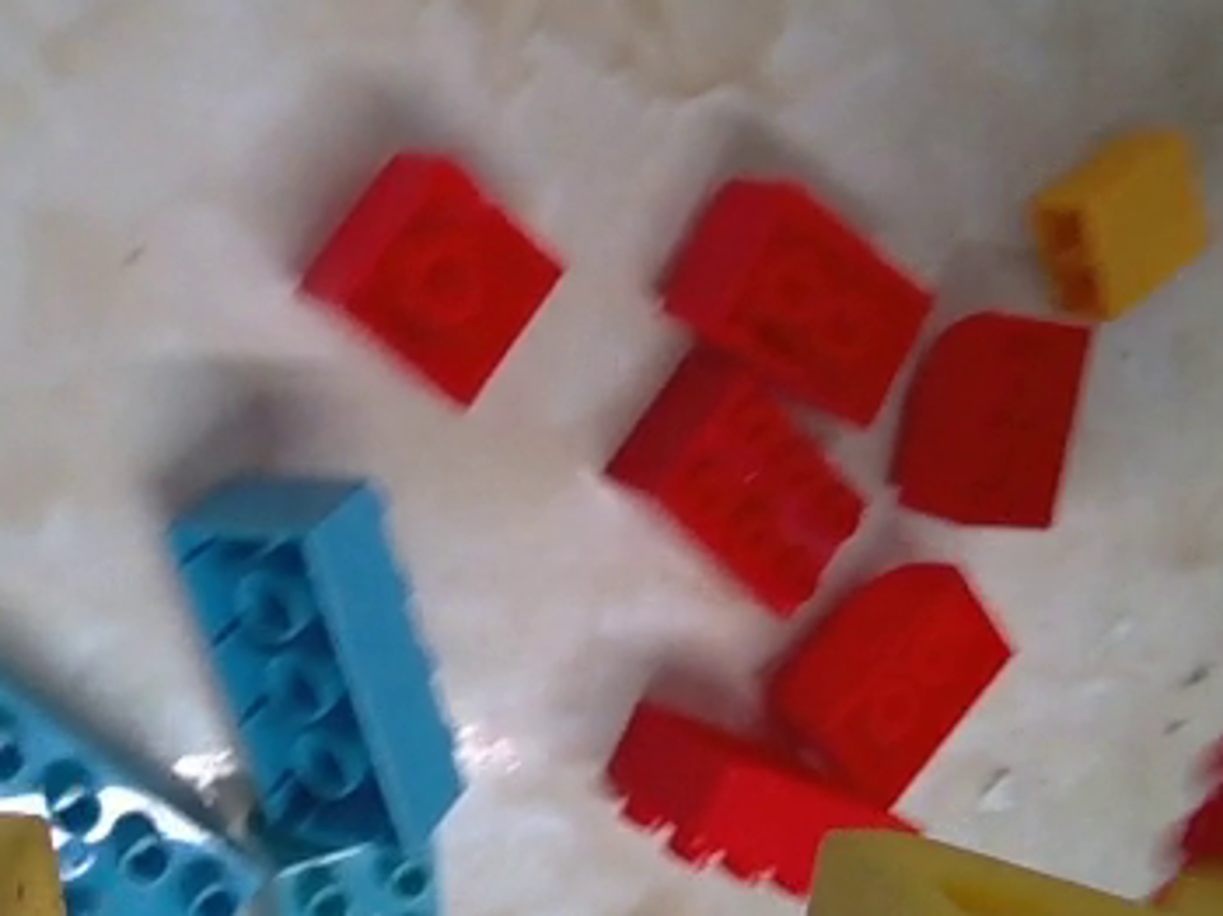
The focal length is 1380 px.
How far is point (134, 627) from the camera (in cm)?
24.2
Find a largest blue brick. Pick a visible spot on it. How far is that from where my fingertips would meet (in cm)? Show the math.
Where the fingertips would meet: pixel (439, 891), depth ≈ 9.4 cm
Largest blue brick: pixel (291, 571), depth ≈ 22.5 cm
Ahead = object depth - fingertip depth = 22.5 - 9.4 = 13.1 cm
Right of the fingertips ≈ -2.3 cm
Down from the fingertips ≈ -0.5 cm
Straight-line distance = sqrt(ahead^2 + right^2 + down^2) = sqrt(13.1^2 + (-2.3)^2 + (-0.5)^2) = 13.3 cm
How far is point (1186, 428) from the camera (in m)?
0.367
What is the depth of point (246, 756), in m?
0.256
